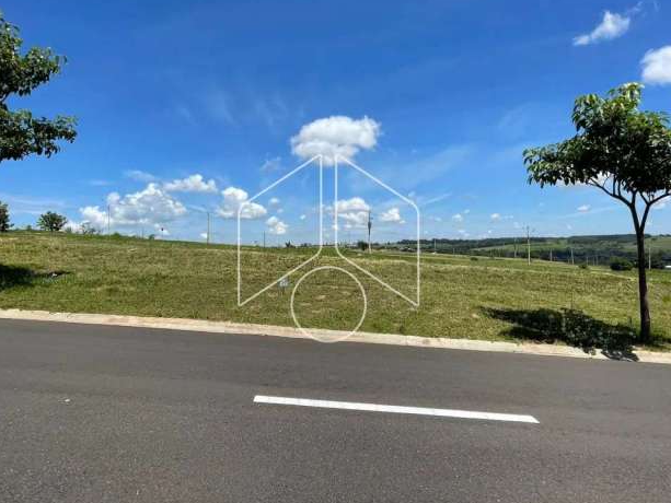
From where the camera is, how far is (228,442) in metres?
3.48

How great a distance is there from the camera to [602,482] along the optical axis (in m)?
3.17

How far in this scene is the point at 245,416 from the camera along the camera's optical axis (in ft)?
13.1

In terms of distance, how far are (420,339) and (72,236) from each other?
23006mm

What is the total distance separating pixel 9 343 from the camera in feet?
20.7

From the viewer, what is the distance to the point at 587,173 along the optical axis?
845 cm

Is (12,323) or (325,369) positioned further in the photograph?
(12,323)

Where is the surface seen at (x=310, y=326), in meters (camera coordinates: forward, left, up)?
(8.43, 0.51, -1.52)

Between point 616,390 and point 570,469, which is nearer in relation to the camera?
point 570,469

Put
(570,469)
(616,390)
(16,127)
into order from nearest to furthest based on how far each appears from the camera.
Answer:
(570,469)
(616,390)
(16,127)

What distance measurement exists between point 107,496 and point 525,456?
319 cm

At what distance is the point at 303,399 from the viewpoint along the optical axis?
449cm

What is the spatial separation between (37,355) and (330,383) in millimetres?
4124

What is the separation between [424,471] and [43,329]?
7256 mm

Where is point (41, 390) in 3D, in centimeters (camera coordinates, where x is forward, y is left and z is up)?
(443, 316, -150)

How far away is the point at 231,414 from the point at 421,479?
1.89m

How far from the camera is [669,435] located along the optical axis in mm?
4040

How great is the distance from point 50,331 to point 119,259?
8473mm

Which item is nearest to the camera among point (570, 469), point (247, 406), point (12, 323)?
point (570, 469)

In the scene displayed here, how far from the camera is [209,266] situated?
1485 centimetres

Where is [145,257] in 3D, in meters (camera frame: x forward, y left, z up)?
(15.93, 7.34, -0.24)

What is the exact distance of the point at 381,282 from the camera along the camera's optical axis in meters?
13.8

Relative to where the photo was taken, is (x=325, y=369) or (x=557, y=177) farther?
(x=557, y=177)
